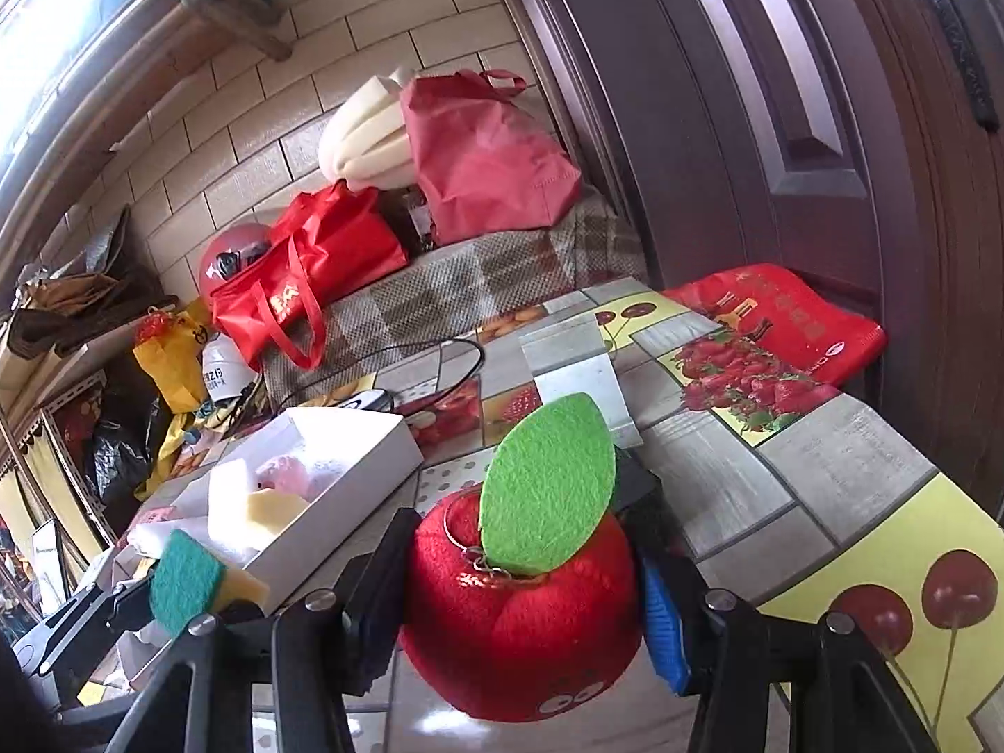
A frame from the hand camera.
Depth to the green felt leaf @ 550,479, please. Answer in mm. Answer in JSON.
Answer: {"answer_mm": 82}
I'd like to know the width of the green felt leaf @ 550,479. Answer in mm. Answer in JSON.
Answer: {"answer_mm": 25}
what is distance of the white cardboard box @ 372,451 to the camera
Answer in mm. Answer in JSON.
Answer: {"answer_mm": 297}
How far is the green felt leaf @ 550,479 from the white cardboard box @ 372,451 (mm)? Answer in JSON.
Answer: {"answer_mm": 243}
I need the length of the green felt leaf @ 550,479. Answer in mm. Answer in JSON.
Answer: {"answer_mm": 40}
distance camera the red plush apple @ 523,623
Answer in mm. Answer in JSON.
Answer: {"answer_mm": 74}
